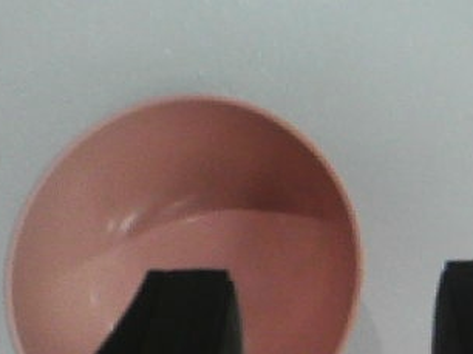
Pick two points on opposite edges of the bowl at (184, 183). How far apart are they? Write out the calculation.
Real size ≈ 13.6 cm
Opposite edges: (20, 217), (354, 308)
Size in pixels = √((354 - 20)² + (308 - 217)²) = 346 px
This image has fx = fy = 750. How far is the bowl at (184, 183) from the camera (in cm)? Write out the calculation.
Depth = focal length × real size / size in pixels = 750 × 13.6 / 346 = 29.5 cm
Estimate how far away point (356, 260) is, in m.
0.305
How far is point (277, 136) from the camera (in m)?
0.315
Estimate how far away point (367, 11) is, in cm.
38.9
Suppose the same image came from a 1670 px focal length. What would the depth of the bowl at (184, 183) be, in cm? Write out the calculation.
Depth = focal length × real size / size in pixels = 1670 × 13.6 / 346 = 65.6 cm
